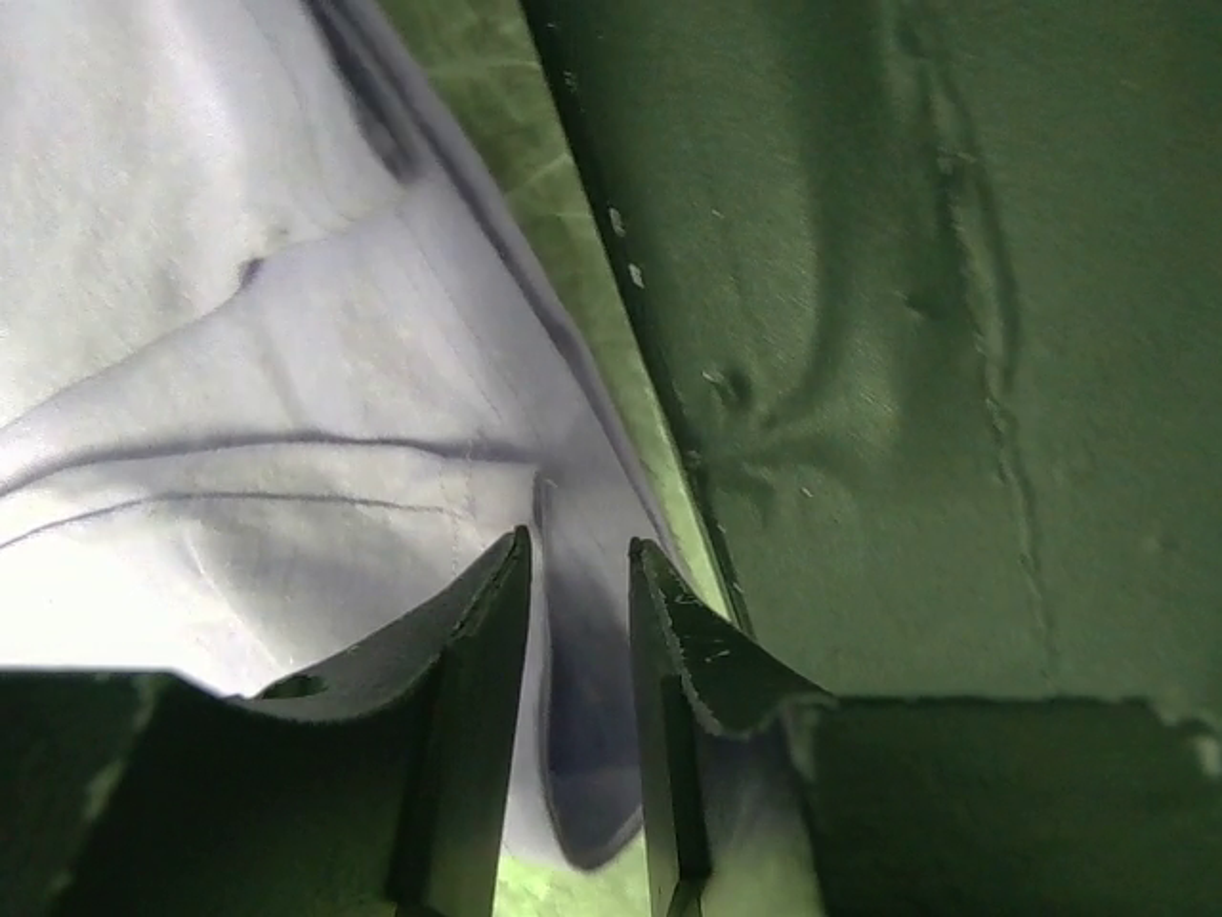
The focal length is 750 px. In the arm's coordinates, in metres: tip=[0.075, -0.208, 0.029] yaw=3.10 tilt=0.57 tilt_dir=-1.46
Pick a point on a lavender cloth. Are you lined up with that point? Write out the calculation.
Lavender cloth: pixel (289, 383)
Where the gripper would land: (590, 517)
Gap right in the image ≈ -0.067 m
Gap up in the image ≈ 0.029 m
Image right, in the arm's axes = (cos(yaw), sin(yaw)) = (cos(3.10), sin(3.10)) = (-0.999, 0.042)
Image up, in the arm's axes = (-sin(yaw), cos(yaw)) = (-0.042, -0.999)
Move = gap right × image right + gap up × image up = -0.067 × (-0.999, 0.042) + 0.029 × (-0.042, -0.999) = (0.066, -0.032) m
Goal = tip + move = (0.075, -0.208) + (0.066, -0.032) = (0.141, -0.240) m
Distance to move = √(0.066² + (-0.032)²) = 0.073 m
Lined up (within 0.02 m)? 0.073 ≥ 0.02, so no
